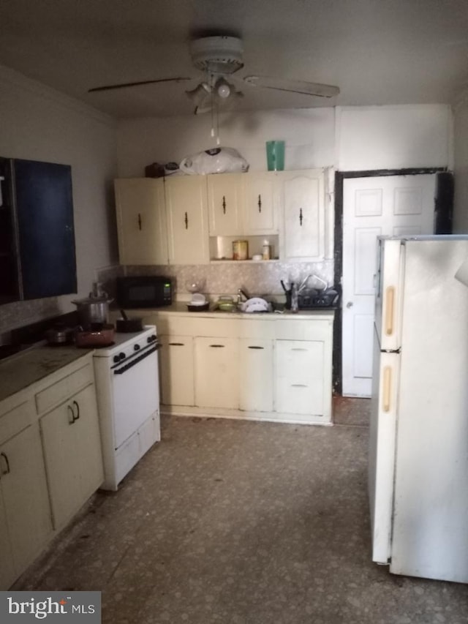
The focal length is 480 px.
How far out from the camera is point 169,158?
449cm

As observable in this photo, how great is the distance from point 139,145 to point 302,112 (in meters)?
1.55

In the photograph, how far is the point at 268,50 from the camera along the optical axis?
105 inches

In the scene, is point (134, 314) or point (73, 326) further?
point (134, 314)

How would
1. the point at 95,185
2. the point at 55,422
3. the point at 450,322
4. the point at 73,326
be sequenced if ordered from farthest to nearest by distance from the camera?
the point at 95,185
the point at 73,326
the point at 55,422
the point at 450,322

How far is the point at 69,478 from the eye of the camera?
2629 millimetres

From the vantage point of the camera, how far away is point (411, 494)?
7.30 feet

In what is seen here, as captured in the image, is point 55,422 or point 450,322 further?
point 55,422

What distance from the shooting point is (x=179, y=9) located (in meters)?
2.12

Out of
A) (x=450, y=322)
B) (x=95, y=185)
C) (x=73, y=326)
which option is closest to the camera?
(x=450, y=322)

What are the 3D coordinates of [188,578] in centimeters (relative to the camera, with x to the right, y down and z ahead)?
(-22, 130, 234)

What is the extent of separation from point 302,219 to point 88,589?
118 inches

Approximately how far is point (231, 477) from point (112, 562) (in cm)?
100

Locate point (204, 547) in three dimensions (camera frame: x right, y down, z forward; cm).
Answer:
(-16, 126, 256)

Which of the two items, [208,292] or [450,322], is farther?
[208,292]

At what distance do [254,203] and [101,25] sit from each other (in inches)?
77.6

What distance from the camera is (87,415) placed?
2.84 m

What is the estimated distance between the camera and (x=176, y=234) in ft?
13.8

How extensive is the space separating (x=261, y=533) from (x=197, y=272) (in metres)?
2.55

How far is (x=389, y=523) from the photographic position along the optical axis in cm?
227

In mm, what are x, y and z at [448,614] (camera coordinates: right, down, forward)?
(940, 1323, 2096)

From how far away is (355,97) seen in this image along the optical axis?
379 cm

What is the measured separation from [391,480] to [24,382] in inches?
71.9
